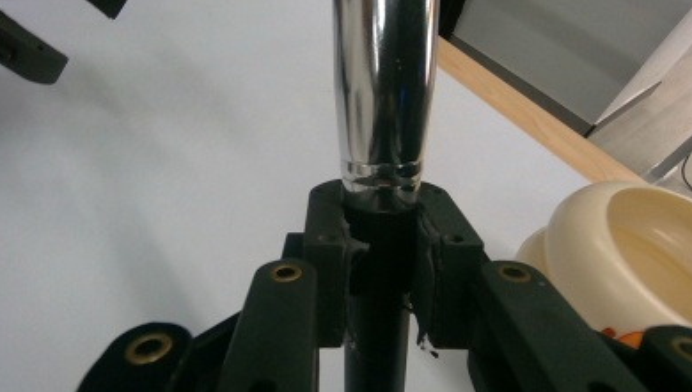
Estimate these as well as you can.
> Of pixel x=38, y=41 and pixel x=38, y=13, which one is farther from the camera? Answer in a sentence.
Pixel x=38, y=13, it's more distant.
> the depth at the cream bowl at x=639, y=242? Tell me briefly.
Somewhere near 7.7 inches.
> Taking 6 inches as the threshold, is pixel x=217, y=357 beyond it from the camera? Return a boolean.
false
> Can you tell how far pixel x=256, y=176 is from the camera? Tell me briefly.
Close to 10.8 inches.
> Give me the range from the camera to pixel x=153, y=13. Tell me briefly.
Close to 15.2 inches.
